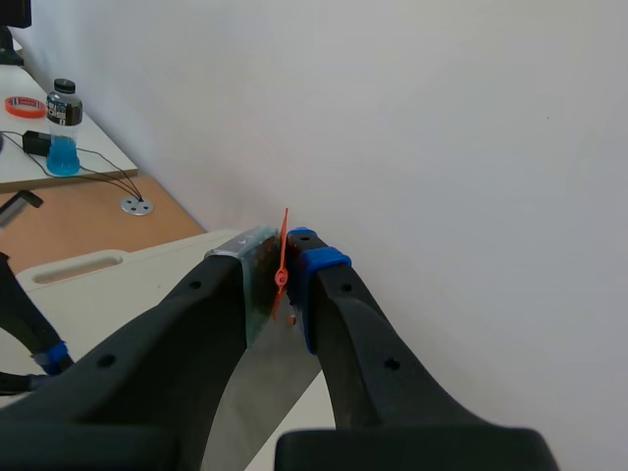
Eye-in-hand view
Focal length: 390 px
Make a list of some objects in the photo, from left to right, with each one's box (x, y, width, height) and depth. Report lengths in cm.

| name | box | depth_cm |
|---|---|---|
| white plastic board | [0, 230, 239, 144] | 43.8 |
| red tape roll | [5, 96, 41, 23] | 101.7 |
| black power adapter | [23, 131, 28, 26] | 90.0 |
| blue liquid bottle | [46, 78, 36, 98] | 81.0 |

